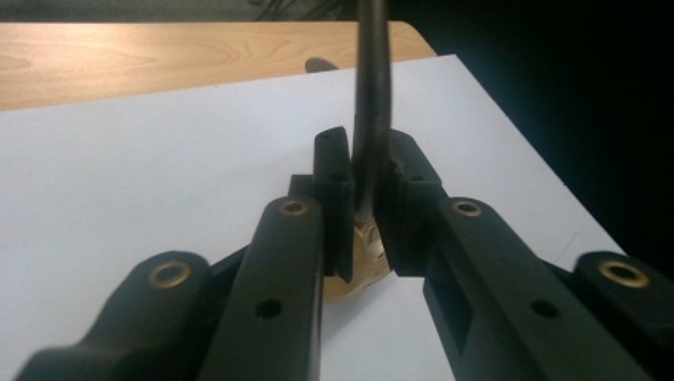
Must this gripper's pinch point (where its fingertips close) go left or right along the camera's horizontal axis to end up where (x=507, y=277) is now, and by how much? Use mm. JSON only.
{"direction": "right", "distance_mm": 24}

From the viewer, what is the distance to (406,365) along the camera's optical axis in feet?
0.775

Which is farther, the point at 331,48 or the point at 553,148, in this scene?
the point at 553,148

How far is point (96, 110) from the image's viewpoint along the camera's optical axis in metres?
0.230

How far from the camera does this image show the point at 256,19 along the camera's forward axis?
1.404 m

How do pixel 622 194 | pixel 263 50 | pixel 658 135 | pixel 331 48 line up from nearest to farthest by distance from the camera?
pixel 263 50 → pixel 331 48 → pixel 658 135 → pixel 622 194

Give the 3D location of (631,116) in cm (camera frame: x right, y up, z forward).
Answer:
(44.1, 11.1, 51.2)

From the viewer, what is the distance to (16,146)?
0.647 feet

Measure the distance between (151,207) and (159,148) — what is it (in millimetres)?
46

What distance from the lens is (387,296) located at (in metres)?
0.258

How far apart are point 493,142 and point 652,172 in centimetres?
28.5

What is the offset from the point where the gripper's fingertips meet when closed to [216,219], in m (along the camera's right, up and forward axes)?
(-0.084, -0.024, 0.121)

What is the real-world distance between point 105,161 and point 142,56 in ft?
0.412

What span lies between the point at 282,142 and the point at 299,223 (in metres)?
0.222

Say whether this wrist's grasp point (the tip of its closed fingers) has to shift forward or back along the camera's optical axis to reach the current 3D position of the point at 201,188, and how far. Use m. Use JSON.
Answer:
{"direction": "forward", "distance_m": 0.128}

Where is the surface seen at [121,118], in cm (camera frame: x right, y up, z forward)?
(-14.8, 5.0, 23.5)

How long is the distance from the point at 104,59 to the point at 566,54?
0.612m

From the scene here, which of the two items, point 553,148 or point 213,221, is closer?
point 213,221

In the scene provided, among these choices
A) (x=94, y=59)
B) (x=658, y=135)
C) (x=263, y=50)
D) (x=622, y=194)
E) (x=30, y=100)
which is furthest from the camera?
(x=622, y=194)

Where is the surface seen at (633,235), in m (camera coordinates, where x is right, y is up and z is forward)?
(0.485, -0.074, 0.560)

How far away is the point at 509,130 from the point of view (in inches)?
18.96

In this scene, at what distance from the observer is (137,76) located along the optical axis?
0.919ft

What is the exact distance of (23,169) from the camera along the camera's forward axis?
0.193 meters

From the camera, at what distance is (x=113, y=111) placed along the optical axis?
0.770 feet

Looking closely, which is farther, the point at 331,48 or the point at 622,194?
the point at 622,194

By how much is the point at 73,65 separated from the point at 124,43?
0.047 meters

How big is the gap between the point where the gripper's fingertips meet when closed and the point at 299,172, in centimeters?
18.0
